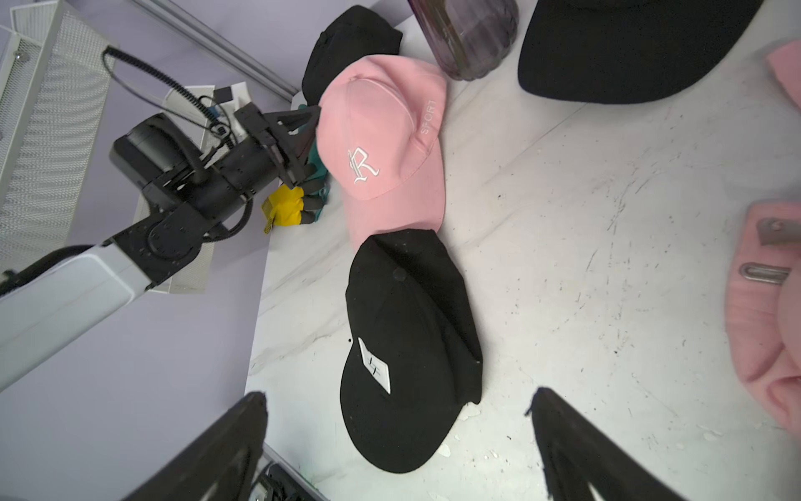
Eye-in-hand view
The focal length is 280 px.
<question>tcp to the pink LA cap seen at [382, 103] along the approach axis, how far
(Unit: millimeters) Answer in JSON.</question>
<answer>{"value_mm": 354}</answer>
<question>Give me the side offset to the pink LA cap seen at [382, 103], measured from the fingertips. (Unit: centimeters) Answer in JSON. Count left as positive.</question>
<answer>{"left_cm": 2.2}</answer>
